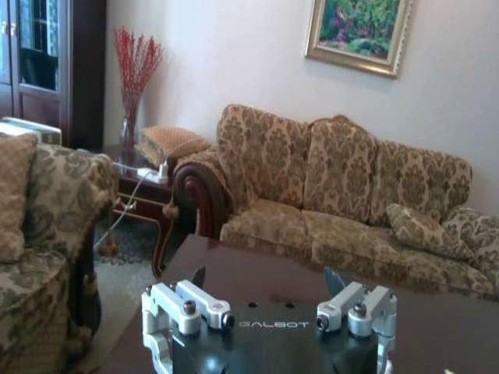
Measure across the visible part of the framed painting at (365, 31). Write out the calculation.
True size ≈ 78.3 cm
Opposite edges: (311, 20), (405, 39)
Size in pixels = √((405 − 311)² + (39 − 20)²) = 96 px
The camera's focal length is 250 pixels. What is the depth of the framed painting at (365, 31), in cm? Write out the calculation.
Depth = focal length × true size / size in pixels = 250 × 78.3 / 96 = 203.9 cm
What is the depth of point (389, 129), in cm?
221.0
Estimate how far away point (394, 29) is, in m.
2.07
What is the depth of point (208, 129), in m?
2.31
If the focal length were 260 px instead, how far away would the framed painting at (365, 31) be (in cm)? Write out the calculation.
Depth = focal length × true size / size in pixels = 260 × 78.3 / 96 = 212.1 cm
